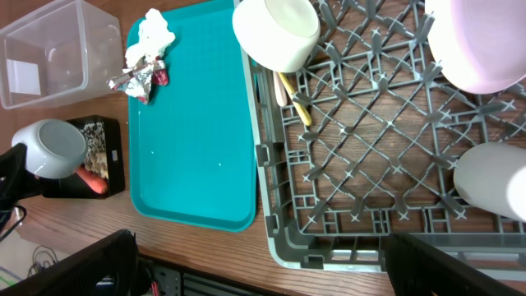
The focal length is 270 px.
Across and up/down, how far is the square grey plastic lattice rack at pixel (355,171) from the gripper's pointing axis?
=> right 13.6 centimetres, down 12.3 centimetres
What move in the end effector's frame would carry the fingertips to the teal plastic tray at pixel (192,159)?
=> left 13.5 centimetres, down 16.7 centimetres, forward 39.1 centimetres
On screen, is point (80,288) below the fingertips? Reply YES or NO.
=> YES
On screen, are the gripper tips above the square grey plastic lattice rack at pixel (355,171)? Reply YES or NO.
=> NO
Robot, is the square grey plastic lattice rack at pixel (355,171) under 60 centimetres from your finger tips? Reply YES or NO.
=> YES
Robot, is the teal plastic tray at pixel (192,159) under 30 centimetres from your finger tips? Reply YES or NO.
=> NO
